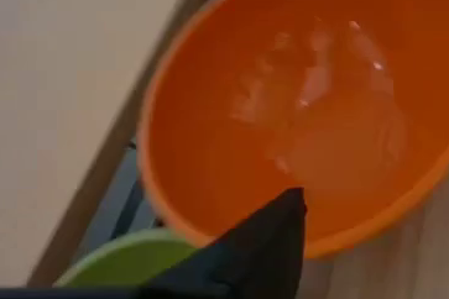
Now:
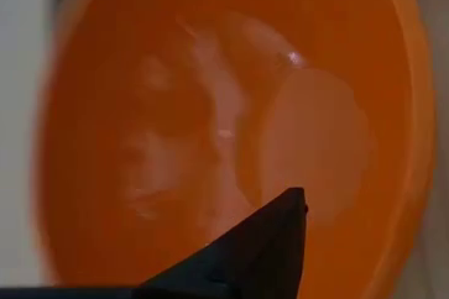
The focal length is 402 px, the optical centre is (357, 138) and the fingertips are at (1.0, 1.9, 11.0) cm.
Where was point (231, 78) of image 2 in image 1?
[330, 68]
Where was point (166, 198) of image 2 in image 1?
[251, 127]
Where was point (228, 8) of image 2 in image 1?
[350, 18]
